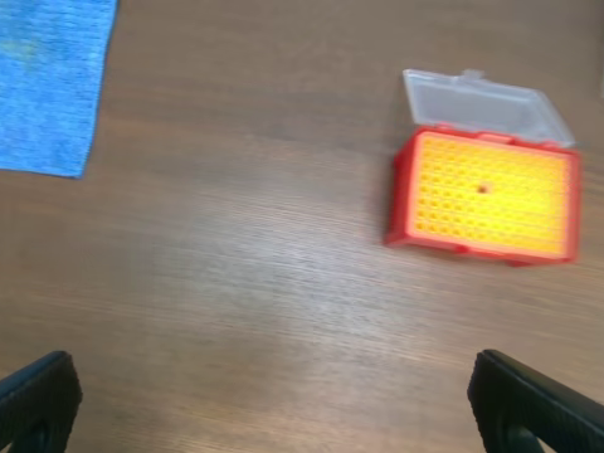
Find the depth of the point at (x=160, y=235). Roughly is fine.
33 centimetres.

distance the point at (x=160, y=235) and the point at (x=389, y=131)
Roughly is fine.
21 centimetres.

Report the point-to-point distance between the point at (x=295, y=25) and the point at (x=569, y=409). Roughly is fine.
37 centimetres.

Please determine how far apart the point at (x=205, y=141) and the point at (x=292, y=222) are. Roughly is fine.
10 centimetres.

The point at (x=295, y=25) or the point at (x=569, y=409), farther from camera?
The point at (x=295, y=25).

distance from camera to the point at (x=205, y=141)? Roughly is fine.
34 centimetres.

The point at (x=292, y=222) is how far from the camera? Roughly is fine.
34 centimetres.

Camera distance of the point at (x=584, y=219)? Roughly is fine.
36 centimetres.

